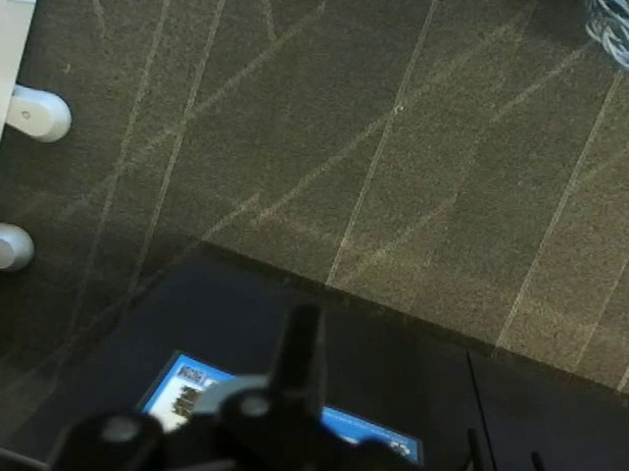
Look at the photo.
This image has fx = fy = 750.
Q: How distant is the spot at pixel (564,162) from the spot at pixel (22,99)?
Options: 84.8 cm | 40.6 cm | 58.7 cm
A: 84.8 cm
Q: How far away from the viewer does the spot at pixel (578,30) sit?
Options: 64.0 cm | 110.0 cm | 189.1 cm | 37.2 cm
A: 110.0 cm
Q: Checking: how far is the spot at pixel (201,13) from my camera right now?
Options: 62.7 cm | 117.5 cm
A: 117.5 cm
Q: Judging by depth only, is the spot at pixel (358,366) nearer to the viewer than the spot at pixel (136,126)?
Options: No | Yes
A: Yes
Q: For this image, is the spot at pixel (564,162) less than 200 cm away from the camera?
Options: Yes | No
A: Yes
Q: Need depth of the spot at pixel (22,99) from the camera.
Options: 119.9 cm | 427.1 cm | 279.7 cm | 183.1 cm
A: 119.9 cm
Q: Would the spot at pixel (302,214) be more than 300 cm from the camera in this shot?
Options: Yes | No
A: No
